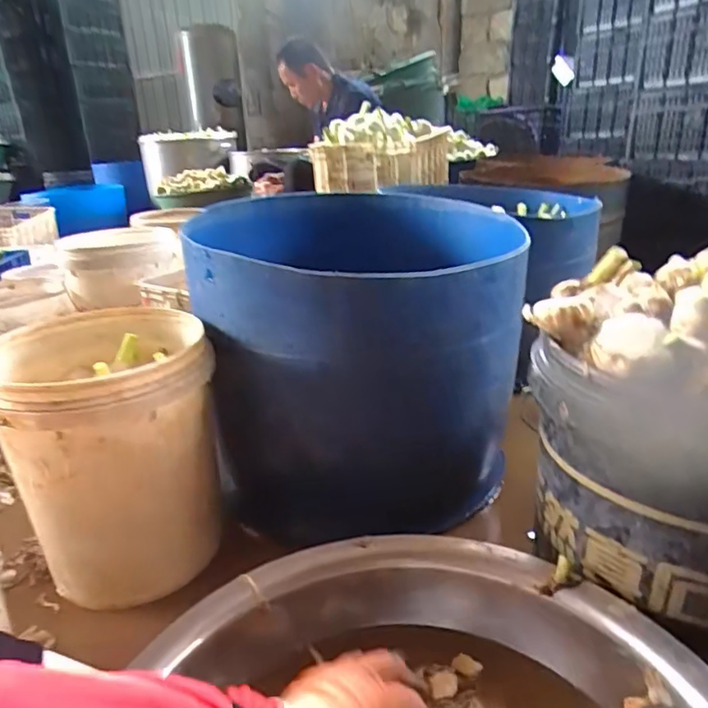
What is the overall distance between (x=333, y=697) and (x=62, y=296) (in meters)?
1.440

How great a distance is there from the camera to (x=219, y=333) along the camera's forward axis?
0.851 meters

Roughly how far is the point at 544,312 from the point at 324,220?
2.512 ft

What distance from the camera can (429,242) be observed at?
4.340ft

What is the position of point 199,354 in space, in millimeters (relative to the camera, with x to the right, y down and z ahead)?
(-222, 1, 800)

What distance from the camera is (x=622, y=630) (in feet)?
1.795

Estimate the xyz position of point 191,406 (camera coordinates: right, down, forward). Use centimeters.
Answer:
(-23.4, 7.6, 80.2)

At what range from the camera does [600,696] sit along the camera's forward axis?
1.861 feet

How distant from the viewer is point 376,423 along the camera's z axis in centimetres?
89.7

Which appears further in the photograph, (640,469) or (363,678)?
(640,469)

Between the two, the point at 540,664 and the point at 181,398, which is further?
the point at 181,398

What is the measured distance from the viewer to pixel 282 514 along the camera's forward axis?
0.948 meters

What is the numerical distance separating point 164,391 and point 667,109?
2.115 meters

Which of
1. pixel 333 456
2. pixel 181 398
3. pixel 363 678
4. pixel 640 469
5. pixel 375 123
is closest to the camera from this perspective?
pixel 363 678

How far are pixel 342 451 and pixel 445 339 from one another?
10.14 inches

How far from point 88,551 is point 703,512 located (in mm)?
744

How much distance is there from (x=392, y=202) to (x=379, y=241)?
10.5cm

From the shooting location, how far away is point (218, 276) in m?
0.842

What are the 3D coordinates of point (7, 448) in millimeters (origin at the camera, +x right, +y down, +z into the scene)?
(-458, 124, 735)

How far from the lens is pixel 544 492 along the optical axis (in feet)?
2.220

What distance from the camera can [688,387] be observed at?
49.6 centimetres

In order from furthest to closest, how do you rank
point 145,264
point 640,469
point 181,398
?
point 145,264
point 181,398
point 640,469

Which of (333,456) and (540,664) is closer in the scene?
(540,664)
